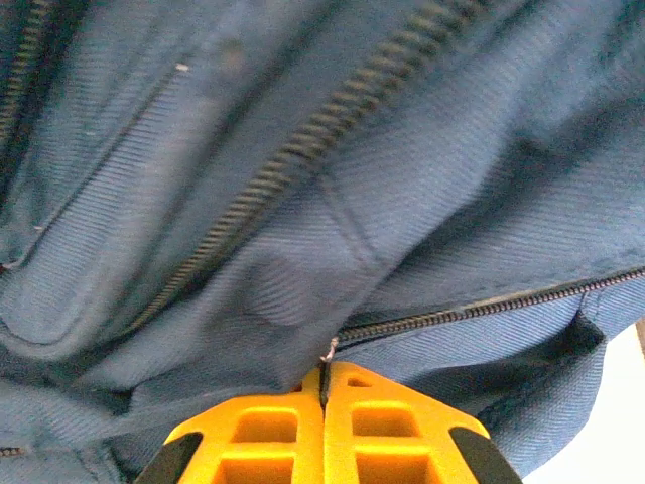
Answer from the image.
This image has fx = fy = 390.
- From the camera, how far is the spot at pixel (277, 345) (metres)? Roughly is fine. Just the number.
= 0.08
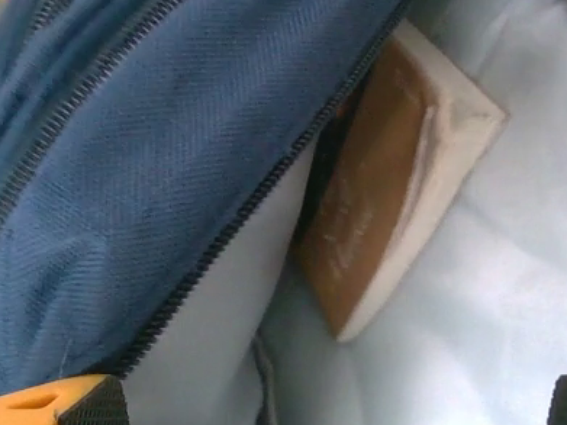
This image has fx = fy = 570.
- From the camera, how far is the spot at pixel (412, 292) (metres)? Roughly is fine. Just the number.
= 0.22
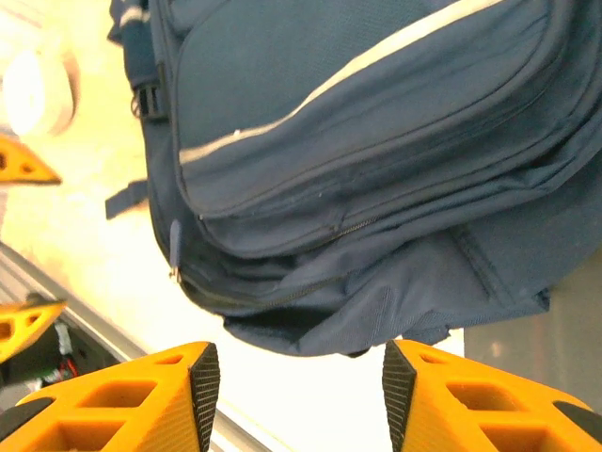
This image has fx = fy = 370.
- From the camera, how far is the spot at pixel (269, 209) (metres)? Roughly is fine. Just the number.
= 0.22
